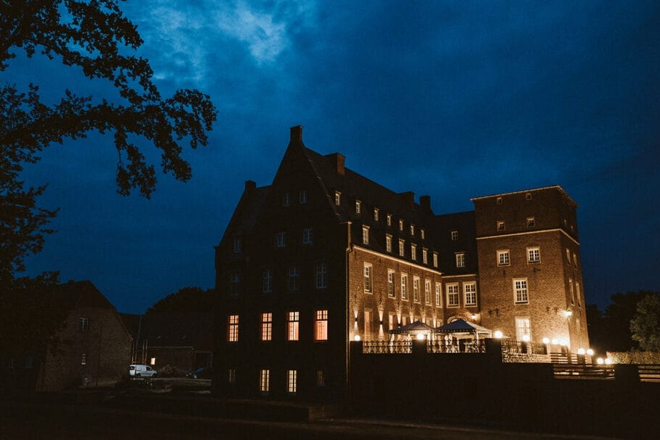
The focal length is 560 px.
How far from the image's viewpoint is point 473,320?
139ft

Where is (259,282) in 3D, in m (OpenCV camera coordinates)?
(-4.87, 4.30, 38.12)

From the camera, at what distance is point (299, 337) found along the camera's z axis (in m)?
35.2

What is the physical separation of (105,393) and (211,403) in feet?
34.0

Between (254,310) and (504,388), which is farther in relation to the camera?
(254,310)

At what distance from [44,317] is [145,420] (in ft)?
49.4

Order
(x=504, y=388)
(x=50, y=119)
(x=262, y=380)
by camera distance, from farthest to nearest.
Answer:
1. (x=262, y=380)
2. (x=504, y=388)
3. (x=50, y=119)

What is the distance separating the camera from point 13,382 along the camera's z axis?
46.2 meters

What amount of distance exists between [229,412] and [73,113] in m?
20.8

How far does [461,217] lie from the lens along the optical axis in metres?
47.8

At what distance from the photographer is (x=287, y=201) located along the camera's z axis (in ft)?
125

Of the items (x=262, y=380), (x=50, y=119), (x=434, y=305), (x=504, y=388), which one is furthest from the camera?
(x=434, y=305)

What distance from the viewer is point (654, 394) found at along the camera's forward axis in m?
24.2

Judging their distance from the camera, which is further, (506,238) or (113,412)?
(506,238)

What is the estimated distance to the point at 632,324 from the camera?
53291mm

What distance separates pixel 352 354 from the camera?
33.2 metres

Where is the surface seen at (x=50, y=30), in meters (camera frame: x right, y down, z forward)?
(-6.84, -4.63, 13.40)

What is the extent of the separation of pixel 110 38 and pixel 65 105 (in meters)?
2.21

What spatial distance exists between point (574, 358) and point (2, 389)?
44222 mm

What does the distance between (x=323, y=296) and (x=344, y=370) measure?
472 cm

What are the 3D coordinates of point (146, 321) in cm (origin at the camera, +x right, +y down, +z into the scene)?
(-2431, 1348, 7308)

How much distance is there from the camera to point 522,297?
39.9 m

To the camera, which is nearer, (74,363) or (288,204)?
(288,204)
